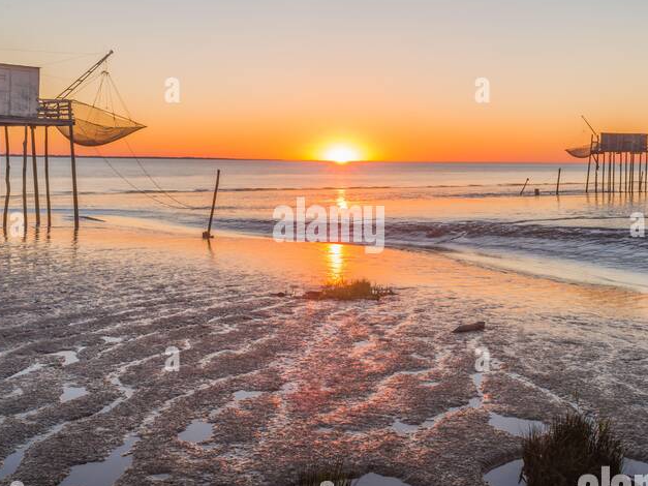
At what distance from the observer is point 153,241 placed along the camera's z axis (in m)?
30.3

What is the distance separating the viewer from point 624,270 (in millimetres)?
23633

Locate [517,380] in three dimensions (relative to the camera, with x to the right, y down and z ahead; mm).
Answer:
(2644, 1880, 9769)

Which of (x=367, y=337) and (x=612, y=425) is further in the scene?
(x=367, y=337)

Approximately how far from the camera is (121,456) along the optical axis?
698cm

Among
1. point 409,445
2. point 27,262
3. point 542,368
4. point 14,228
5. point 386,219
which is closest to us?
point 409,445

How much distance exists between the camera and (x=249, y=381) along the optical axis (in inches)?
379

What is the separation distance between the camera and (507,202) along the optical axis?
210ft

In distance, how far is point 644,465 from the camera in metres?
6.82

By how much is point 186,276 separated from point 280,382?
10159mm

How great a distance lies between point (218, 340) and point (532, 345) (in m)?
5.17

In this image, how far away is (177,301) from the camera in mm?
15357

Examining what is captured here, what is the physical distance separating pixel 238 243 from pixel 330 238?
17.2 feet

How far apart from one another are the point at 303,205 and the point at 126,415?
54.9 m

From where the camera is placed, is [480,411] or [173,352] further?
[173,352]

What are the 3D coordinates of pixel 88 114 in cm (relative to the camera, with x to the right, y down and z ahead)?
(-1073, -582, 3326)

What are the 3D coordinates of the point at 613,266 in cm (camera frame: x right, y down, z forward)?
(993, 82, 2465)

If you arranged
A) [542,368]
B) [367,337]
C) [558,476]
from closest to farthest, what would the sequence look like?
[558,476]
[542,368]
[367,337]

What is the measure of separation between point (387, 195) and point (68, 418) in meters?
71.5

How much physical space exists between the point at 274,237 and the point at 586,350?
77.2ft

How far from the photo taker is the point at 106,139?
35.0m

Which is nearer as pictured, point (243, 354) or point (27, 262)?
point (243, 354)

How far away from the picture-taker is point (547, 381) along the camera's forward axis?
970cm
